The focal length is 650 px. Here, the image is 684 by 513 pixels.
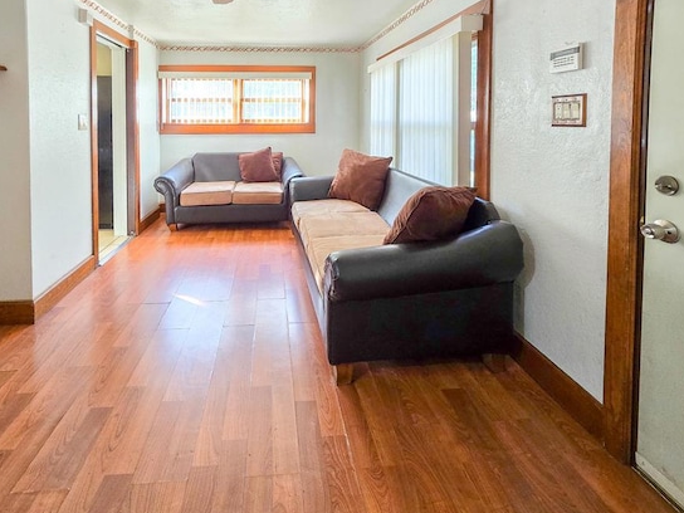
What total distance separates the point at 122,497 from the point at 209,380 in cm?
96

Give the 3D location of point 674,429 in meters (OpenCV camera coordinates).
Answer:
(0.99, 0.51, 1.93)

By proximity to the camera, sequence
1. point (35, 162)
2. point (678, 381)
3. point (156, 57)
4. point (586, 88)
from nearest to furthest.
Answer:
point (678, 381), point (586, 88), point (35, 162), point (156, 57)

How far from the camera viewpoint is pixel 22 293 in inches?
147

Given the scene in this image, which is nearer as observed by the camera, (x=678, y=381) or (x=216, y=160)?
(x=678, y=381)

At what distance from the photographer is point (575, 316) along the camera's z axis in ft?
8.30

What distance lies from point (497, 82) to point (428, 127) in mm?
1267

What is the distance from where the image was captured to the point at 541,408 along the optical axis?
2.63 metres

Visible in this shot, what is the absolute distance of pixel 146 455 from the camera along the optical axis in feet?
7.34

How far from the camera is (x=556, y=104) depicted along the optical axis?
2.63 metres

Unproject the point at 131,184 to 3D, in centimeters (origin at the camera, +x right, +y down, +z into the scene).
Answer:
(-216, -74, 663)

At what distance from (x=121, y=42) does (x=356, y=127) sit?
3.36 metres

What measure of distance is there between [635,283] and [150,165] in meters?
6.38

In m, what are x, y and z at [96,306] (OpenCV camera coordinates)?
(-1.56, 0.31, 4.09)

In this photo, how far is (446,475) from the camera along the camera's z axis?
2.11m

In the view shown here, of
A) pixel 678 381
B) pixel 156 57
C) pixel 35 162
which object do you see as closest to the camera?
pixel 678 381

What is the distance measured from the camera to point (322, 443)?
7.69 ft

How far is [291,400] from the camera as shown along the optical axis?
2.71 m

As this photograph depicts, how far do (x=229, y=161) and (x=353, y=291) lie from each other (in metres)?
5.54

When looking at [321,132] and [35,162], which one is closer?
[35,162]

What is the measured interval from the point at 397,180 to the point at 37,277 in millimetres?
2608

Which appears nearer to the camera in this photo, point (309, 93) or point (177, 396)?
point (177, 396)

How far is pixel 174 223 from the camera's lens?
6927 millimetres
